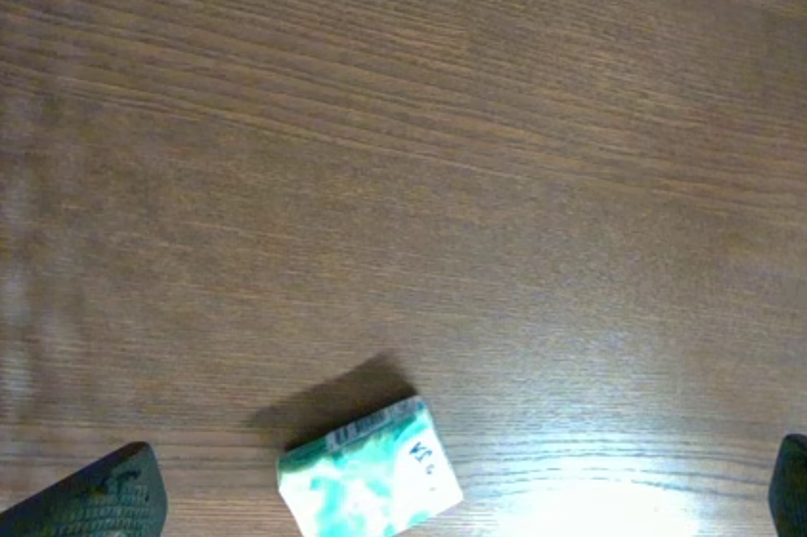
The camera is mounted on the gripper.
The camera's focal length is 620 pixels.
<question>Tell me the distance between the camera and the green tissue pack located at x=366, y=476. Roughly is fine. Say it as you would aloud.</question>
<answer>twenty-eight centimetres</answer>
<question>From this photo, how wide is the green tissue pack located at x=366, y=476? Roughly is fine. Say it as you would aloud.</question>
<answer>seven centimetres</answer>
